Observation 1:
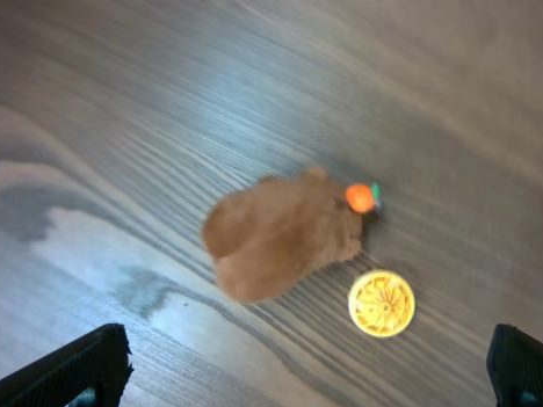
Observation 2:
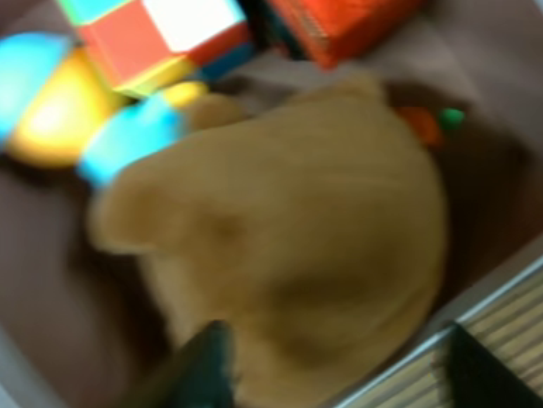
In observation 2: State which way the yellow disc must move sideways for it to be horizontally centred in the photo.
right
